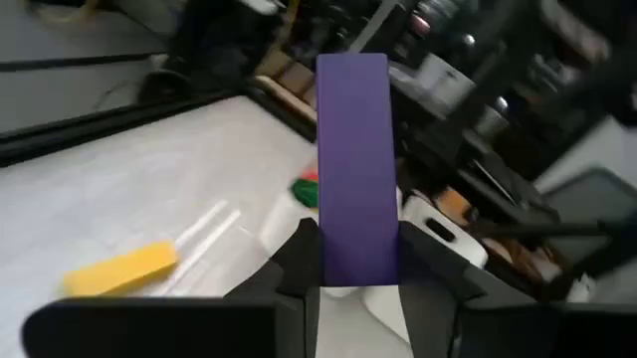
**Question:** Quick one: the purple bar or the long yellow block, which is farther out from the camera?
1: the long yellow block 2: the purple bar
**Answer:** 1

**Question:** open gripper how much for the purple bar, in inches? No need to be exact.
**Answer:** 1 in

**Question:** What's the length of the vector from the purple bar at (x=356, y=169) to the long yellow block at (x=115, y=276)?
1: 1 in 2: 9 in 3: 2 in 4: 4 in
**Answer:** 2

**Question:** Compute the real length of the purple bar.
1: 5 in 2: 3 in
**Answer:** 2

